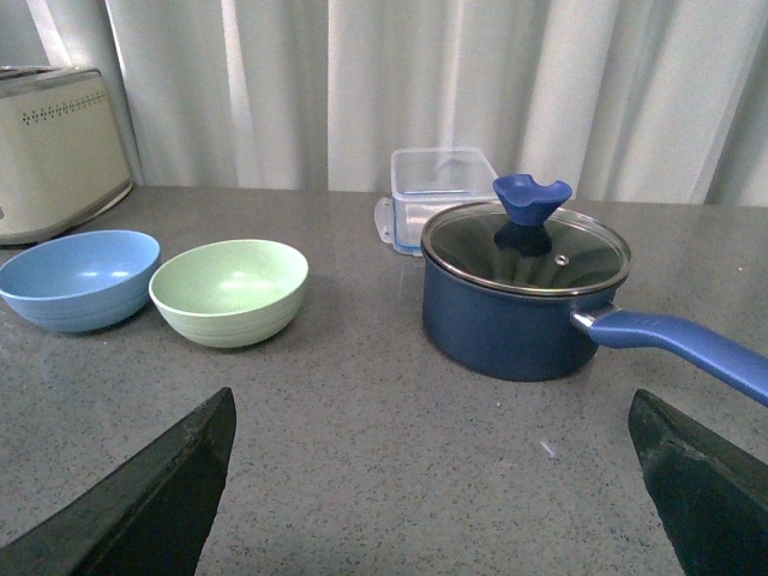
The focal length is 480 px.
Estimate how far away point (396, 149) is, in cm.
75.3
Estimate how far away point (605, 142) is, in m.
0.719
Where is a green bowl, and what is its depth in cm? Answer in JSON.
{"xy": [228, 294], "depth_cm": 47.2}
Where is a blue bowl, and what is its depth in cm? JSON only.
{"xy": [78, 282], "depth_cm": 48.2}
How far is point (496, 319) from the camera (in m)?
0.356
